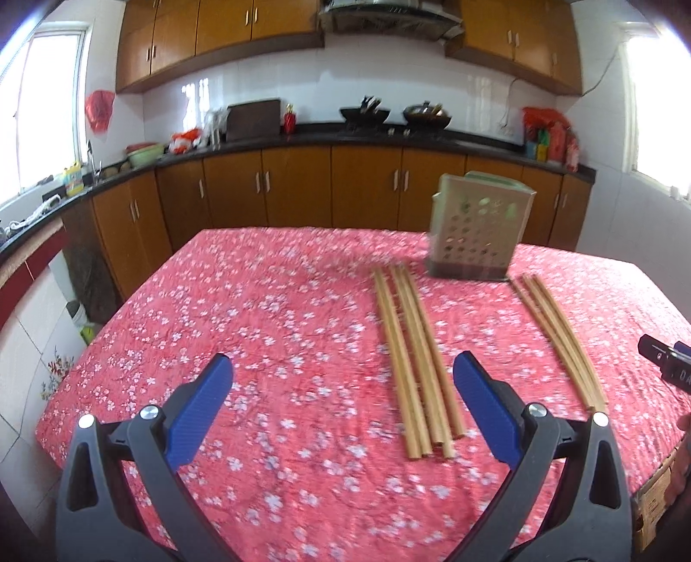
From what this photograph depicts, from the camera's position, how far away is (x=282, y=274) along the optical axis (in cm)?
35.6

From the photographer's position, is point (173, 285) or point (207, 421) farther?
point (173, 285)

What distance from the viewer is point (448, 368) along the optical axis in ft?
0.732

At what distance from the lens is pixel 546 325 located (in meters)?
0.256

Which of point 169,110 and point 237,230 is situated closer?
point 237,230

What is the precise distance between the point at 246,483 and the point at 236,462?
1.9 cm

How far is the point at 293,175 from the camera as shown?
1.323m

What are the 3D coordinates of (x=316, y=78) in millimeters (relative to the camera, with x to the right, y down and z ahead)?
(-196, -1425, 1447)

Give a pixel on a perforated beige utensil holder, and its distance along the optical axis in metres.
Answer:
[475,229], 0.308 metres

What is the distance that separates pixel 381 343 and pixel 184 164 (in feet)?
5.234

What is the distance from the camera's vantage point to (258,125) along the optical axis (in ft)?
5.157

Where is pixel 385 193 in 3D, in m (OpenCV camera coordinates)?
(0.223, -0.485, 1.378)

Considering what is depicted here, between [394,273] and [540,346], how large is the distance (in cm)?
21.3

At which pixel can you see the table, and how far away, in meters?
(259, 303), 0.300 meters

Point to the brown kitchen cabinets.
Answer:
(346, 190)

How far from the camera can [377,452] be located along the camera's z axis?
0.520 feet

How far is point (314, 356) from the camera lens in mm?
237

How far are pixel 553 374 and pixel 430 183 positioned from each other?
1330 mm

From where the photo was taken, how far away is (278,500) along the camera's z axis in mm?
125

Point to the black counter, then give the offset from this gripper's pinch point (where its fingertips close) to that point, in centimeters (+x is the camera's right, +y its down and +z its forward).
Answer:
(302, 138), offset (-22.1, -80.0, 113.3)

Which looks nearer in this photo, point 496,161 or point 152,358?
point 152,358
